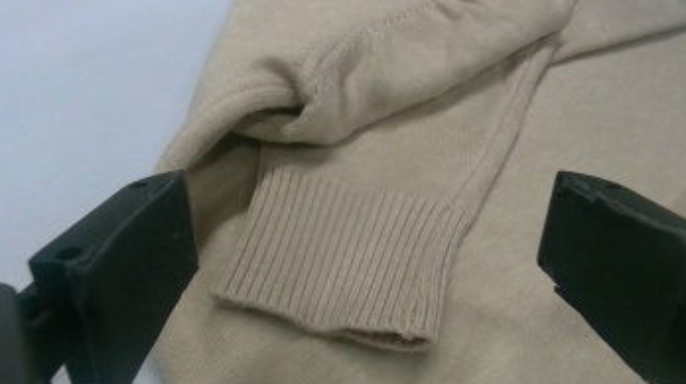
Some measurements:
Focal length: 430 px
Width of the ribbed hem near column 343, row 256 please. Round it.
about 8 centimetres
